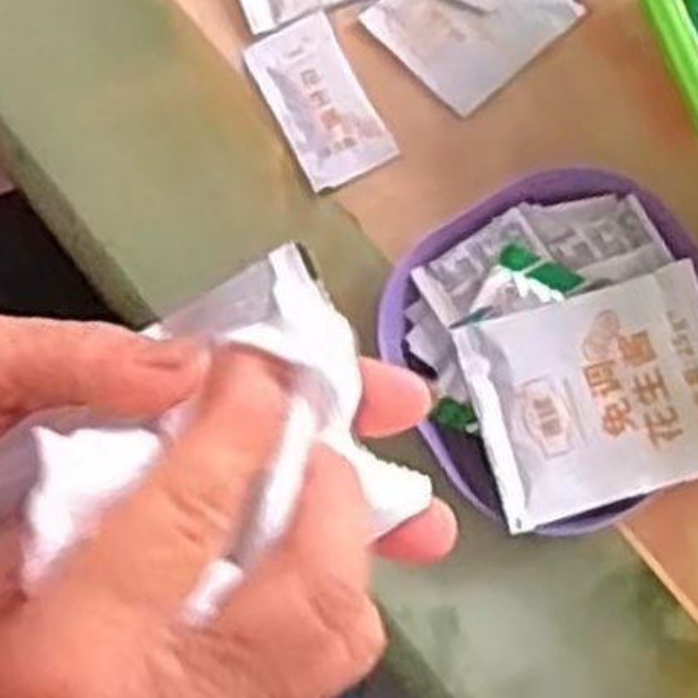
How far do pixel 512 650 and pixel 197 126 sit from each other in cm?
24.8

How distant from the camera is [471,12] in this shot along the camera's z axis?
54.6 centimetres

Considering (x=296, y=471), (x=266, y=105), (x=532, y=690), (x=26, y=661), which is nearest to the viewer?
(x=26, y=661)

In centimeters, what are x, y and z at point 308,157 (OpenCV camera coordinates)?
(-1.7, -8.1, 54.0)

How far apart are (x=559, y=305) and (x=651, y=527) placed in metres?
0.093

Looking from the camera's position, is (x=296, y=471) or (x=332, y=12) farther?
(x=332, y=12)

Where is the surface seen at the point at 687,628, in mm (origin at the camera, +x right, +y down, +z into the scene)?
(127, 104, 492)

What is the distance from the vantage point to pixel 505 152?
53.7cm

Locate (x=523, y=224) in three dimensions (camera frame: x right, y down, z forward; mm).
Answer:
(70, -50, 509)

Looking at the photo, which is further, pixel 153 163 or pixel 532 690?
pixel 153 163

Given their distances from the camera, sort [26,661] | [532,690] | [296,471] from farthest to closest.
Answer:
[532,690] > [296,471] > [26,661]

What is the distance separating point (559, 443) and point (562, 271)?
0.067 metres

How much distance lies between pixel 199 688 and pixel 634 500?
0.253m

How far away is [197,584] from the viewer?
273 mm

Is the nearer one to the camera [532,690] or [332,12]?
[532,690]

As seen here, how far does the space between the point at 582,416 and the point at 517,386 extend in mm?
27

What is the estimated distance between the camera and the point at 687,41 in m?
0.467

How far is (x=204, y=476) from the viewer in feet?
0.889

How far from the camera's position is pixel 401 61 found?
0.545m

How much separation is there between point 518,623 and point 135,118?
0.261 meters

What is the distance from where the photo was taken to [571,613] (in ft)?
1.630

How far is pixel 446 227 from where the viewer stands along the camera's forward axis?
51.2 cm

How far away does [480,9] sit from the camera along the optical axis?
1.790 feet
